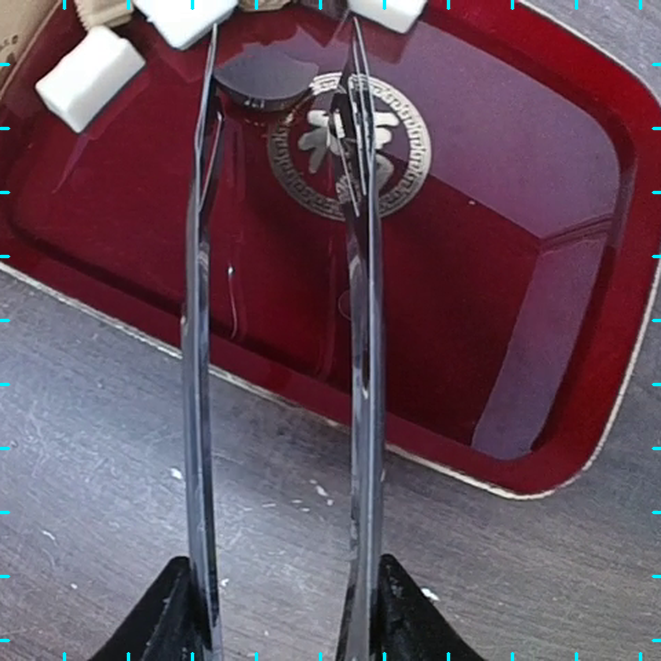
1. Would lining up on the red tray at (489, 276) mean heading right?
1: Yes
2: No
1
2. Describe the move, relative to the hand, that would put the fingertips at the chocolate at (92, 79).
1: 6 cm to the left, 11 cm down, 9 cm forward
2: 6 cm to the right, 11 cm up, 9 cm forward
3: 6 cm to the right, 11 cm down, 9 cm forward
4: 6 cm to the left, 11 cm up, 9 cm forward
4
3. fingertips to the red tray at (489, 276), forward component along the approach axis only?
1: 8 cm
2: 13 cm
1
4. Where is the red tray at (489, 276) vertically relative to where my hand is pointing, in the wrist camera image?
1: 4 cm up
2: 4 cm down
1
